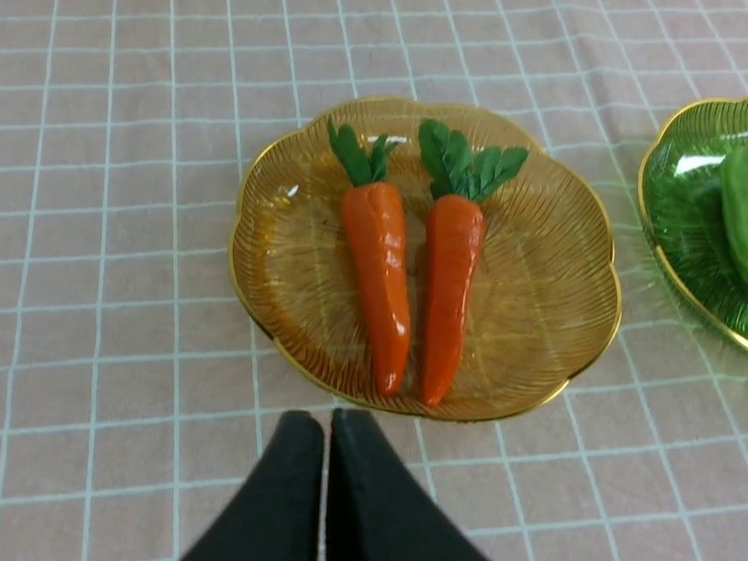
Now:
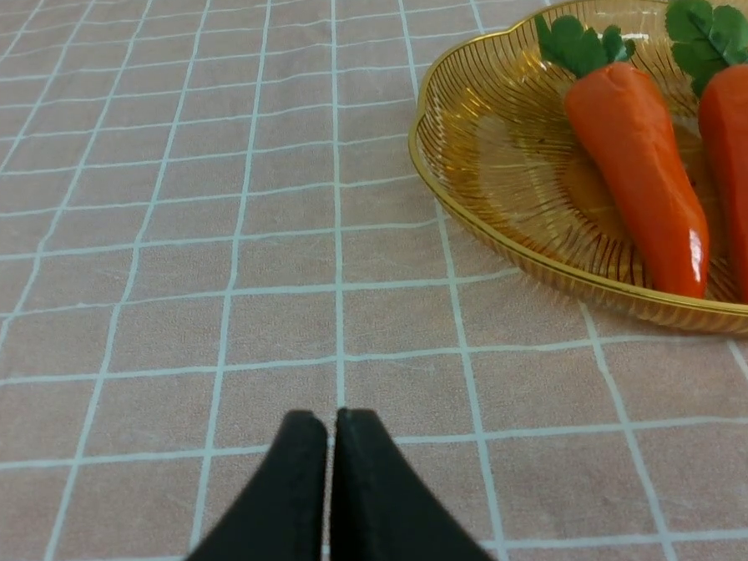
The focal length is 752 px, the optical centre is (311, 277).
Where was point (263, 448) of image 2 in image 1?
[125, 489]
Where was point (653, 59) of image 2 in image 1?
[410, 157]
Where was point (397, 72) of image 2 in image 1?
[225, 127]
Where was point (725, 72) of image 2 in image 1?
[444, 199]
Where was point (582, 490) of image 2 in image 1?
hidden
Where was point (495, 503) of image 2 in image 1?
hidden
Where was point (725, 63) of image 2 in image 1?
[450, 182]
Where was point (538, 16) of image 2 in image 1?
[330, 117]
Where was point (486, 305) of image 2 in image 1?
[274, 375]
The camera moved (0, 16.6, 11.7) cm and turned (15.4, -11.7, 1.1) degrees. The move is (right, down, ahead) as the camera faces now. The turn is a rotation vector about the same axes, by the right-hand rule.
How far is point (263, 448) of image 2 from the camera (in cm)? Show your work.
In image 1: (125, 489)
Lens distortion: small
Corrected for the turn = (125, 489) rotated by (-15.4, 11.7, -1.1) degrees = (277, 724)
Disparity in y = 724 − 448 = 276 px
Pixels from centre = 724 − 277 = 447 px
Depth = (focal length × move down − pixels from centre × move ahead) ÷ disparity = (752 × 16.6 − 447 × 11.7) ÷ 276 = (12483.2 − 5229.9) ÷ 276 = 7253.3 ÷ 276 = 26.3 cm
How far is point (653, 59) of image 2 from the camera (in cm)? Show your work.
In image 1: (410, 157)
Lens distortion: small
Corrected for the turn = (410, 157) rotated by (-15.4, 11.7, -1.1) degrees = (572, 357)
Disparity in y = 357 − 59 = 298 px
Pixels from centre = 357 − 277 = 80 px
Depth = (focal length × move down − pixels from centre × move ahead) ÷ disparity = (752 × 16.6 − 80 × 11.7) ÷ 298 = (12483.2 − 936) ÷ 298 = 11547.2 ÷ 298 = 38.7 cm
